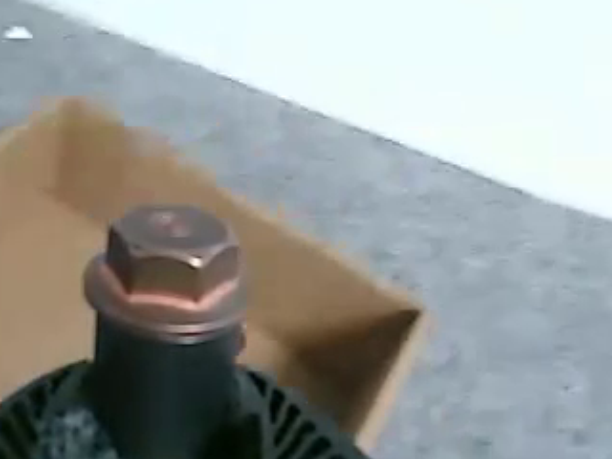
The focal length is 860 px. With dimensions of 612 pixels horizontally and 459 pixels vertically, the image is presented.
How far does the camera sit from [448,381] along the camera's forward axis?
338 mm

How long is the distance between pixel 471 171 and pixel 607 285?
0.085 m

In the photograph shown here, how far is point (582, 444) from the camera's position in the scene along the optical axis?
0.339 m

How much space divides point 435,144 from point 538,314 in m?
0.105

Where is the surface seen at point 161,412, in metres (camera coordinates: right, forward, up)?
(-0.017, 0.103, -0.022)

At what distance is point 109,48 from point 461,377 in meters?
0.232

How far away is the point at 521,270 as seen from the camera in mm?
405

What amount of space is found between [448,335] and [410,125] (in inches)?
5.02

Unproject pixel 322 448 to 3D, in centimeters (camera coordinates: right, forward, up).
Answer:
(0.2, 10.8, -2.7)

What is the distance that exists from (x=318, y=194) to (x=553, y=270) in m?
0.114

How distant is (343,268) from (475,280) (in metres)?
0.115

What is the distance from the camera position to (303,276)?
29.9cm

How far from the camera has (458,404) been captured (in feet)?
1.087

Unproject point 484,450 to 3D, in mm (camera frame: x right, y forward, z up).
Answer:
(63, 320, -79)

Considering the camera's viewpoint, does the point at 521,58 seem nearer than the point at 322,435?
No

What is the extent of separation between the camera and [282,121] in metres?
0.429

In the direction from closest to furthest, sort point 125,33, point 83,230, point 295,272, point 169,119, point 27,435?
point 27,435 → point 295,272 → point 83,230 → point 169,119 → point 125,33

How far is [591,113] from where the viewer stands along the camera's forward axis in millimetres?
421

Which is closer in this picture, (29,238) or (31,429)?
(31,429)

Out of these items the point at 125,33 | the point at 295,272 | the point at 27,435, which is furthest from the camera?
the point at 125,33

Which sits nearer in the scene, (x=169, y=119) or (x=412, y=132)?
(x=169, y=119)

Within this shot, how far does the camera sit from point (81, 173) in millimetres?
314

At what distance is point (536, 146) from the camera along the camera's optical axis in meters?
0.437
